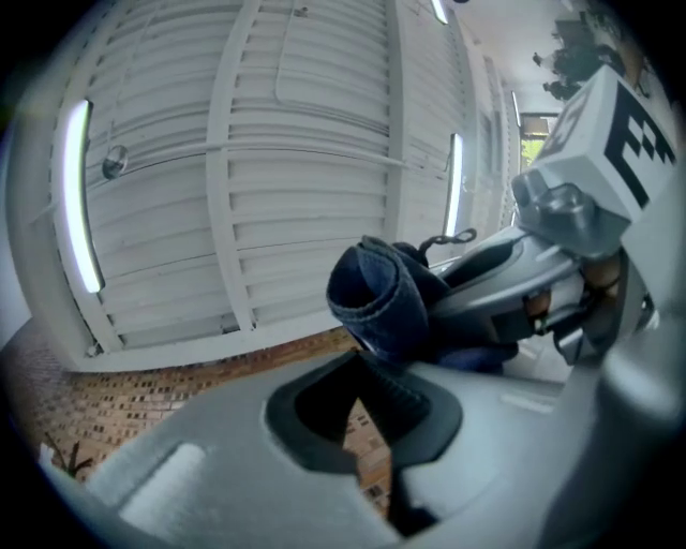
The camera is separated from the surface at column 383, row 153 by 1.25 meters.
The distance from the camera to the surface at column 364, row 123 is 1.06 meters.
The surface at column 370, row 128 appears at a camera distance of 1.10 meters.
